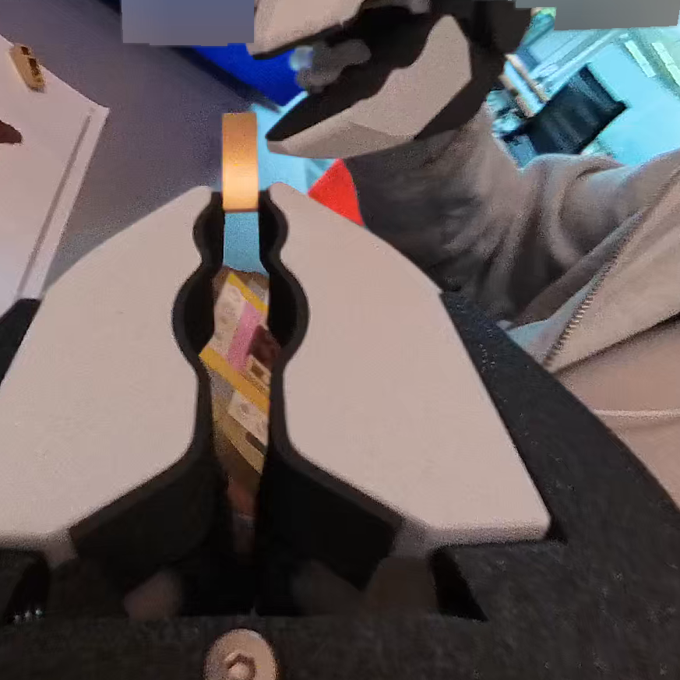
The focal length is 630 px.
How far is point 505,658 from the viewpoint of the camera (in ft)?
0.190

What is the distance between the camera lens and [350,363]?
86 millimetres

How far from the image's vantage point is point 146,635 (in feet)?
0.180

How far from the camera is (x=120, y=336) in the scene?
85 mm

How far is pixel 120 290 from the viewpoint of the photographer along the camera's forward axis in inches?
3.64

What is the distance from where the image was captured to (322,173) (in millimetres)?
1089

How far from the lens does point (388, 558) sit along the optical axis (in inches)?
2.82
